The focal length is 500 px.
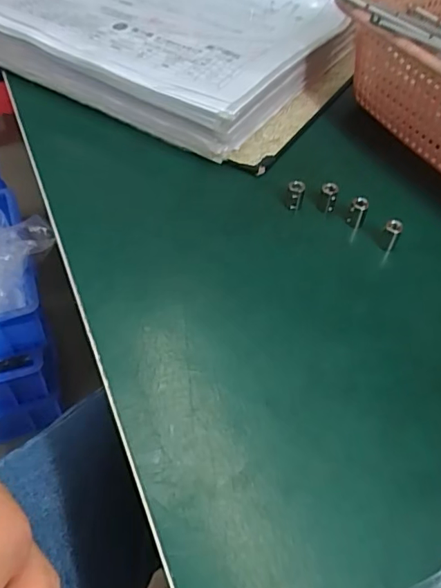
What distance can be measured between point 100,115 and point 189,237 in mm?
136

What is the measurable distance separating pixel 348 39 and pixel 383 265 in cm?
23.8

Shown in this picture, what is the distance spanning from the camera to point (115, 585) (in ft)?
1.302

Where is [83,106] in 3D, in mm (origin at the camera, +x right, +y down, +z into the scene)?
(-98, -135, 362)

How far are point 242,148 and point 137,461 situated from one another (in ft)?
0.694

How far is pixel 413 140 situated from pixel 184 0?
22.5 centimetres

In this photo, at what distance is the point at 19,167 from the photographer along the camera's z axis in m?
1.427

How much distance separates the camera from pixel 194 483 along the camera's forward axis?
0.195 meters

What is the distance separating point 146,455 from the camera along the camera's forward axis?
20.1cm

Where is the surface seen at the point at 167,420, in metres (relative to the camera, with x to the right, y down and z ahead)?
(-0.022, 0.053, 0.211)

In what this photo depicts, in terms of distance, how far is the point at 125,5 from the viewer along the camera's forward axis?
40.5 cm

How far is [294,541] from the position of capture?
184 millimetres

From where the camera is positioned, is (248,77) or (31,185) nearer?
(248,77)

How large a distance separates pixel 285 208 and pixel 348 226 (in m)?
0.039

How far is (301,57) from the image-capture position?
35.9cm

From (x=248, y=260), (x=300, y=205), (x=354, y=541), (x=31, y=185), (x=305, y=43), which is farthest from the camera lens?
(x=31, y=185)

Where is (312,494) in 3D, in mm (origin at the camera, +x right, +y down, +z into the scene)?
(36, 78, 195)

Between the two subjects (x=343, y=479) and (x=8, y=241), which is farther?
(x=8, y=241)

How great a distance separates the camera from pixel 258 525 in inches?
7.36

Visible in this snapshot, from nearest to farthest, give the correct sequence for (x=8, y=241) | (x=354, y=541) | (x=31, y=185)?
(x=354, y=541), (x=8, y=241), (x=31, y=185)

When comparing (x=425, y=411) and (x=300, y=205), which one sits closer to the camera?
(x=425, y=411)

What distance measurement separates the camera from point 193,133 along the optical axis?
0.322m

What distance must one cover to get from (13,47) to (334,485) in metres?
0.357
